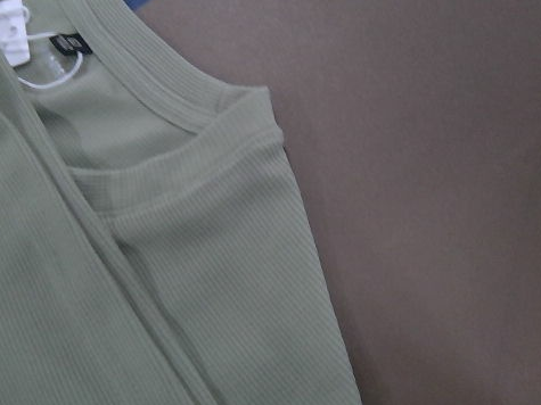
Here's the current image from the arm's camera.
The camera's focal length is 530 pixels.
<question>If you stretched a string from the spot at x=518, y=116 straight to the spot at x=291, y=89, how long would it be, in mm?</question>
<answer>88</answer>
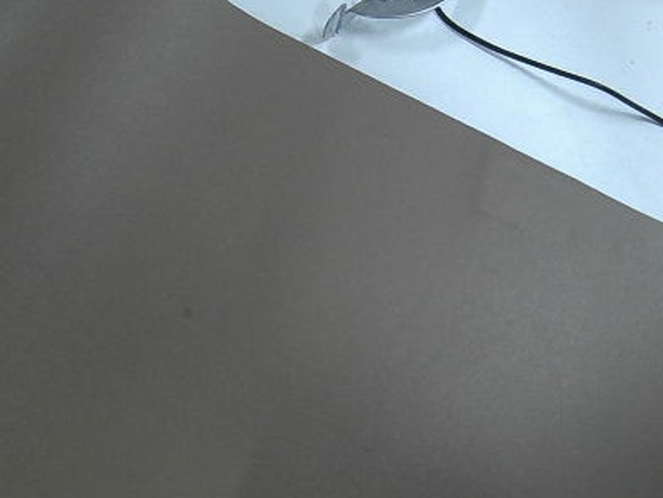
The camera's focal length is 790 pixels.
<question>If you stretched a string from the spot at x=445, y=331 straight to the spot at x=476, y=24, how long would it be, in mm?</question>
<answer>271</answer>
